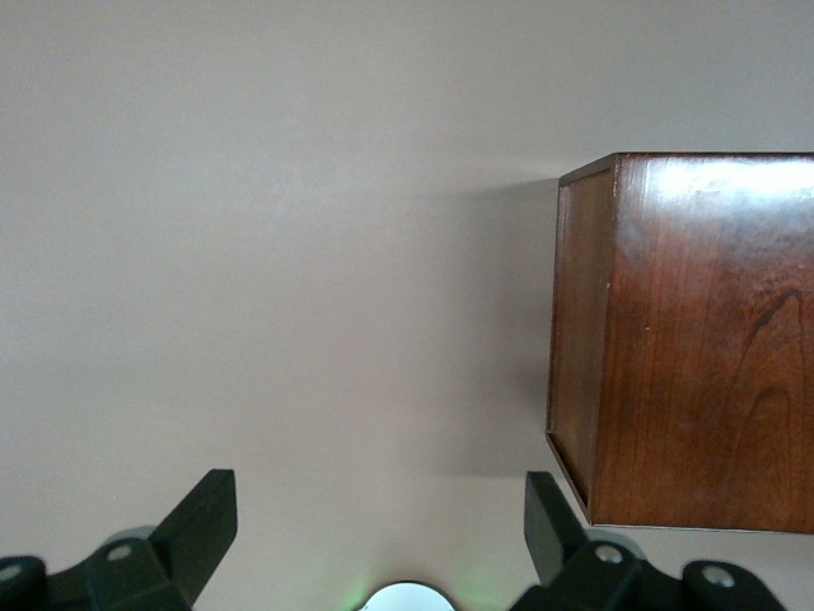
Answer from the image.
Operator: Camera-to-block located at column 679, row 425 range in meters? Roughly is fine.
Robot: 0.44 meters
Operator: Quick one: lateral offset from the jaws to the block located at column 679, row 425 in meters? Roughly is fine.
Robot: right 0.25 meters
